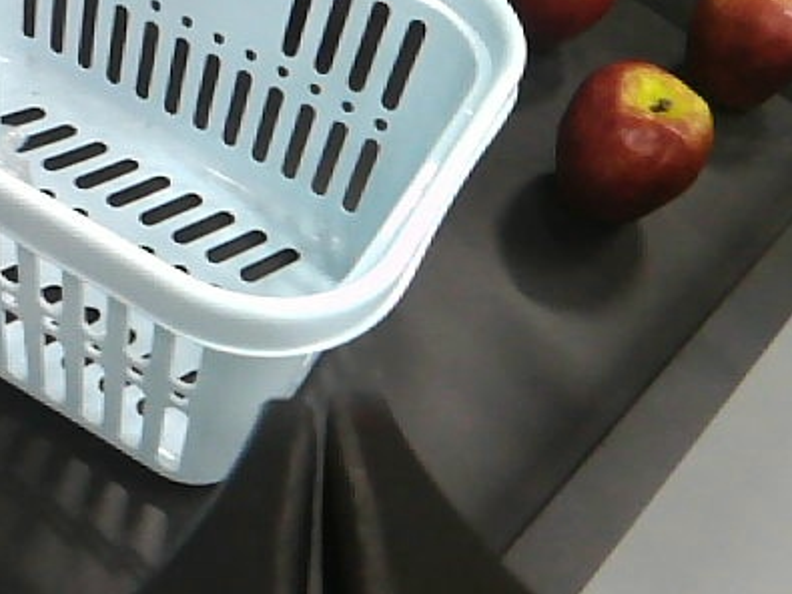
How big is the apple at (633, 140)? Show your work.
Physical size ≈ 8.1 cm
Opposite edges: (594, 219), (669, 70)
Size in pixels = √((669 - 594)² + (219 - 70)²) = 167 px
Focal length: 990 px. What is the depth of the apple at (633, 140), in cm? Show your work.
Distance = focal length × physical size / size in pixels = 990 × 8.1 / 167 = 48.0 cm
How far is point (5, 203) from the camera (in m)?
0.257
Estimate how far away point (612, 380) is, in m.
0.453
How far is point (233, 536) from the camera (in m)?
0.084
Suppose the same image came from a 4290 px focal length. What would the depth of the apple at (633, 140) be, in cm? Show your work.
Distance = focal length × physical size / size in pixels = 4290 × 8.1 / 167 = 208.1 cm
